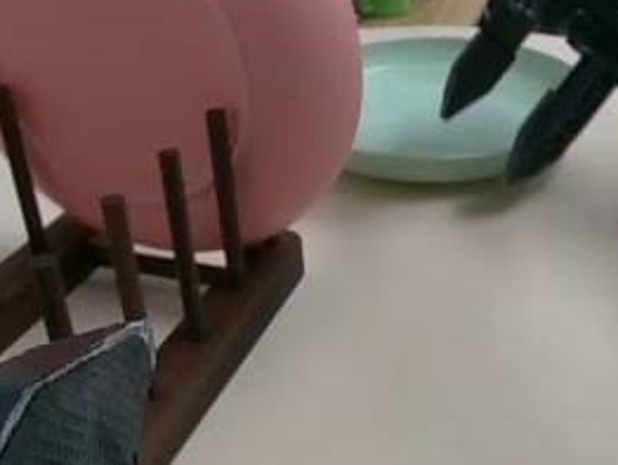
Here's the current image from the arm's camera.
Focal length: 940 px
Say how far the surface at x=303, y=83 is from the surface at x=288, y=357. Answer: Estimated: 103 millimeters.
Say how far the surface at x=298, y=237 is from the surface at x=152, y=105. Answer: Estimated: 86 millimeters.
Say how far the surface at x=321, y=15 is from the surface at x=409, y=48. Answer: Estimated: 282 millimeters.
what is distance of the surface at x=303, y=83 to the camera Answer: It's roughly 334 millimeters from the lens.
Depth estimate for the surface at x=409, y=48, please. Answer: 598 millimeters.
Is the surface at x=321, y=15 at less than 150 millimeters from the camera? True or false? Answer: False
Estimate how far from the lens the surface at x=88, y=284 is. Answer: Looks like 400 millimeters.
